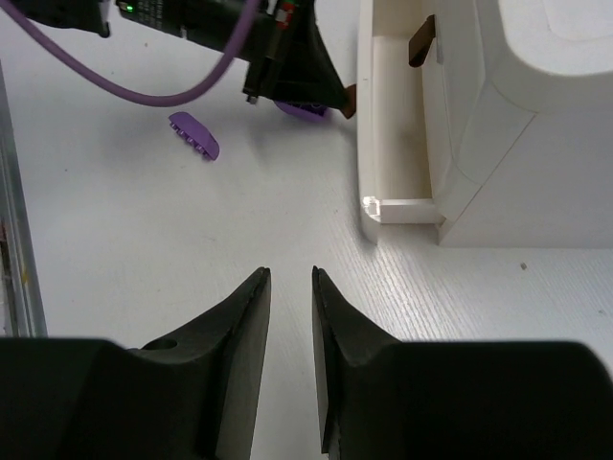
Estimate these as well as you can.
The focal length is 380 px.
What's the camera's distance to pixel <179, 246>? Give it in m. It's roughly 0.410 meters from the lens.
Range to pixel <563, 176>? Give it in m. Depth: 0.210 meters.
What's the distance between pixel <285, 246> and pixel <508, 262>? Give it in m. Close to 0.217 meters.
